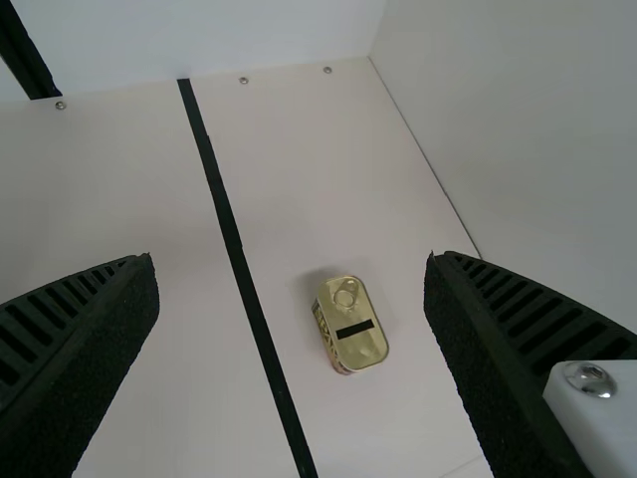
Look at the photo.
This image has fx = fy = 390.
| Distance (pixel (136, 81), the SPAM tin near (350, 324)) (centimeters) | 46.0 |
| Distance (pixel (432, 443), pixel (411, 42)) (centimeters) | 52.7 |
| Distance (pixel (220, 303), pixel (510, 136)) (centimeters) | 38.3 |
| Distance (pixel (288, 38), pixel (610, 214)) (centimeters) | 48.5 |
| depth of the SPAM tin near (350, 324) (centimeters) | 41.5 |
